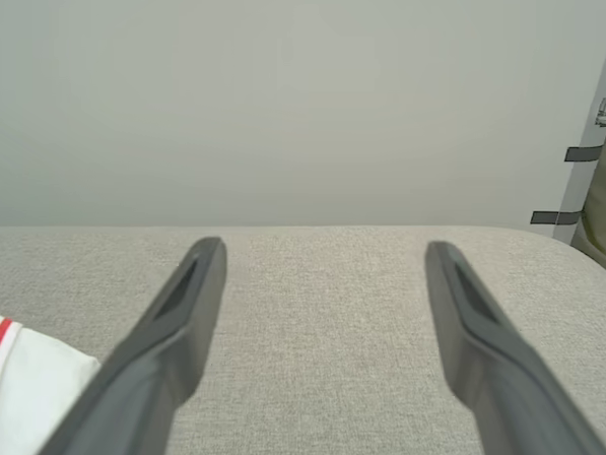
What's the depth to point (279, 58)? Somewhere near 57.6 cm.
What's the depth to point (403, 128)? Somewhere near 61.6 cm.
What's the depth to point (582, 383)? Somewhere near 30.4 cm.
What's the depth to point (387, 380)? Somewhere near 29.5 cm.
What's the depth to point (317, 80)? Somewhere near 58.9 cm.
